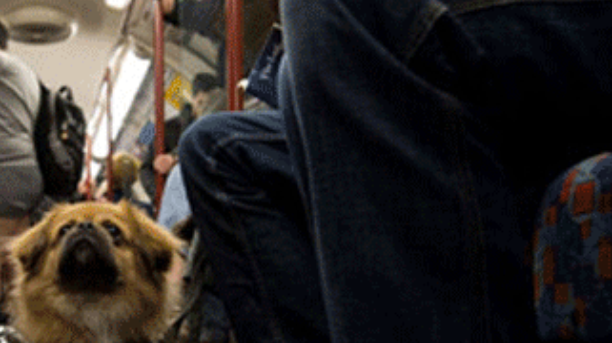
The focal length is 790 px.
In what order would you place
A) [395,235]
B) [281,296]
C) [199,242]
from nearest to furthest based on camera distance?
[395,235] < [281,296] < [199,242]

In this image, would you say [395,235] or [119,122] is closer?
[395,235]

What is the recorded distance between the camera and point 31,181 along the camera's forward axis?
157 inches

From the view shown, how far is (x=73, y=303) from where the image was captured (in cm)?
188

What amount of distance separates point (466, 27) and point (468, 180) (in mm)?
137

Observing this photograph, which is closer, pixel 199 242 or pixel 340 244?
pixel 340 244

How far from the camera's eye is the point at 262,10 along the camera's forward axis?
5206 mm

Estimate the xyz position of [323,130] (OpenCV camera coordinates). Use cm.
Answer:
(1, -4, 79)

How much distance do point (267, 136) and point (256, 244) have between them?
24cm

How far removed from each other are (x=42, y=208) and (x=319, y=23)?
3.80 meters

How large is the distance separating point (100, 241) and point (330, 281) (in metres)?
1.31

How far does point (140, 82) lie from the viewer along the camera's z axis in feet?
29.0

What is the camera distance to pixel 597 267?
1014mm

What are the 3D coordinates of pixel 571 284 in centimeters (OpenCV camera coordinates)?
(32, 14, 106)

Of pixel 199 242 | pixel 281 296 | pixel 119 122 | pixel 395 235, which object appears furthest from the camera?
pixel 119 122

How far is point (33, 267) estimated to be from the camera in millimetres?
2101

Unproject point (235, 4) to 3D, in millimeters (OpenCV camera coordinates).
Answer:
(-270, -617, 2970)

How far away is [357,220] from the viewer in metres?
0.76

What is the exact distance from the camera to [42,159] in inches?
163

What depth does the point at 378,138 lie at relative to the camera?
2.52 feet

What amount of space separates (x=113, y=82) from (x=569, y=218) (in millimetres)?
7492

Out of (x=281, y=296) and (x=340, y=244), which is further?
(x=281, y=296)

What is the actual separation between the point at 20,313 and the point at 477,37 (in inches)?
64.2
